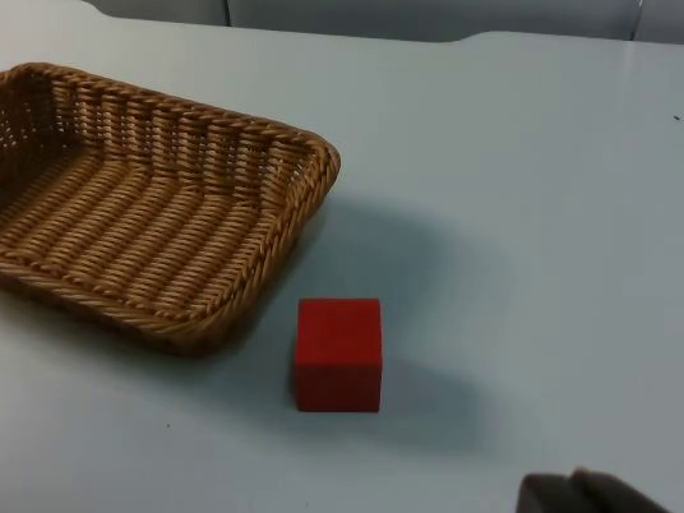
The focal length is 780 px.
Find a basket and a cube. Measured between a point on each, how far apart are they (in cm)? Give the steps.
Basket: at (141, 209), depth ~ 59.9 cm
Cube: at (340, 354), depth ~ 43.8 cm
Gap in the image plane ~ 17.4 cm
Depth gap = 59.9 - 43.8 = 16.1 cm
Straight-line distance = sqrt(gap in the image plane**2 + depth gap**2) = sqrt(17.4**2 + 16.1**2) = 23.7 cm
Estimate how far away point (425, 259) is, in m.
0.55
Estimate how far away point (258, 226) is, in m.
0.58
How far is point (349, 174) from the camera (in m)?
0.62
